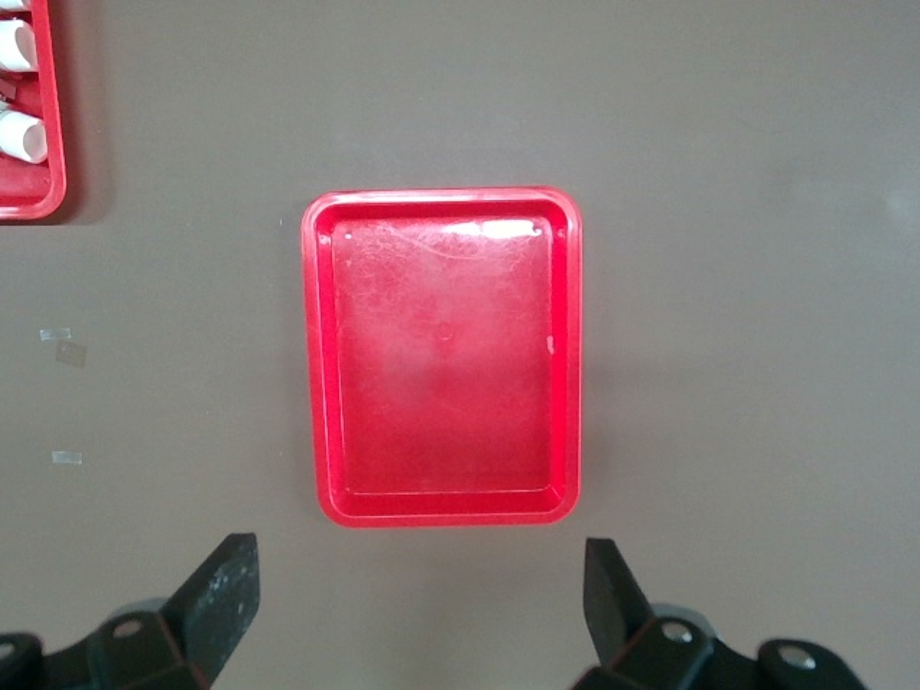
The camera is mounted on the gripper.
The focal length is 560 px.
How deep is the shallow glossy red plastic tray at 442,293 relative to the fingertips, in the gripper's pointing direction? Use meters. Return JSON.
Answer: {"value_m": 0.41}
